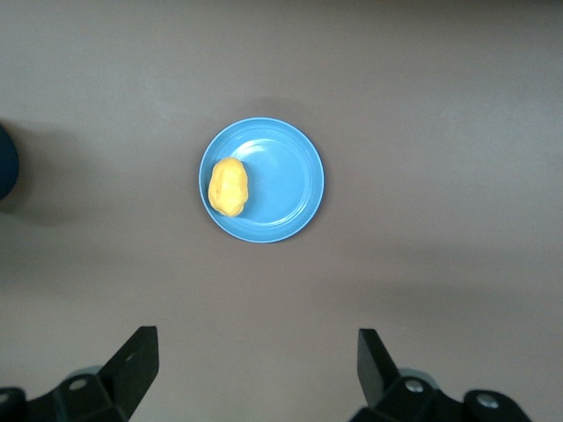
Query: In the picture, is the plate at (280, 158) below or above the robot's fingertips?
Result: Above.
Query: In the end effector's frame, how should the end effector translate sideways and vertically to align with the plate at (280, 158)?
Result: Right: 0.3 inches, up: 4.0 inches.
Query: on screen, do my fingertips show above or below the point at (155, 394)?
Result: Above.
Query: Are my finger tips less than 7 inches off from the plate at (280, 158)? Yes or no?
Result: No.
